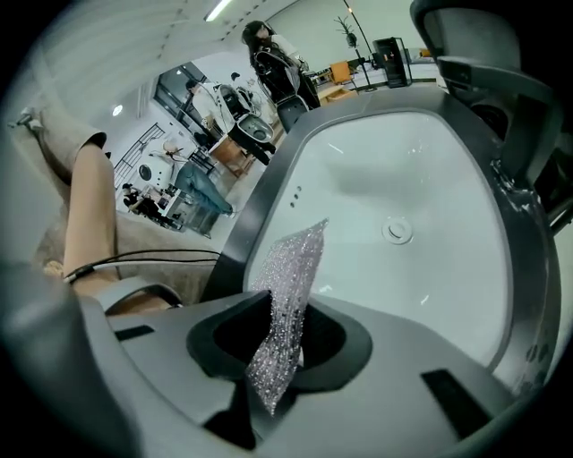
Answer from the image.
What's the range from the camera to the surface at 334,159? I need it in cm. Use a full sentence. The distance from the camera to the surface at 334,159 is 29.1 cm.
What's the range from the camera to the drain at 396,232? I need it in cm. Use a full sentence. The distance from the camera to the drain at 396,232 is 22.8 cm.
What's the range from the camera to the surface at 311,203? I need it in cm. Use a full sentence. The distance from the camera to the surface at 311,203 is 27.9 cm.
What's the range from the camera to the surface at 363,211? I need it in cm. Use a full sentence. The distance from the camera to the surface at 363,211 is 27.5 cm.
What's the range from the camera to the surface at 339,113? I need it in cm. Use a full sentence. The distance from the camera to the surface at 339,113 is 29.9 cm.
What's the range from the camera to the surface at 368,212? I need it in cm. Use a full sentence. The distance from the camera to the surface at 368,212 is 27.0 cm.
